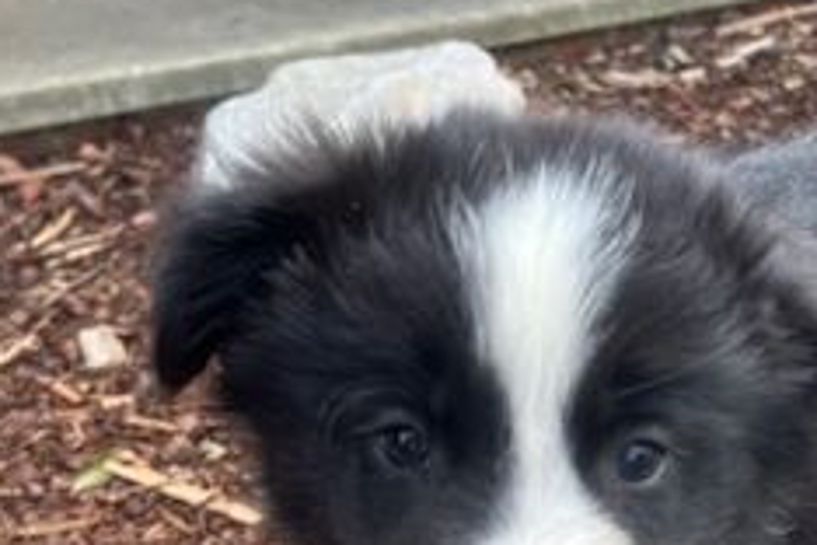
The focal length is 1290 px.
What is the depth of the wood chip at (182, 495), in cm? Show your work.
Opposite edges: (104, 461), (261, 520)
Real size: about 6.7 cm
Apparent size = sqrt((261 - 104)^2 + (520 - 461)^2) = 168 px
Distance = focal length * real size / apparent size = 1290 * 6.7 / 168 = 51.4 cm
